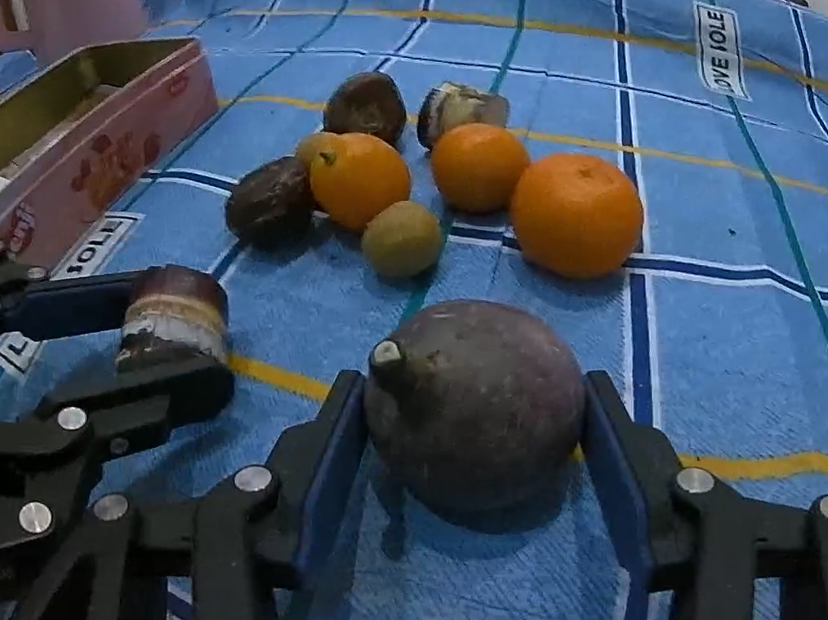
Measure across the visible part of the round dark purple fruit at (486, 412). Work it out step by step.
Physical size: about 4.6 cm
Edge pixels: (363, 396), (581, 426)
Size in the image = sqrt((581 - 363)^2 + (426 - 396)^2) = 220 px
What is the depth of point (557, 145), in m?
0.24
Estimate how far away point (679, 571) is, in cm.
6.1
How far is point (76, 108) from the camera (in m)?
0.29
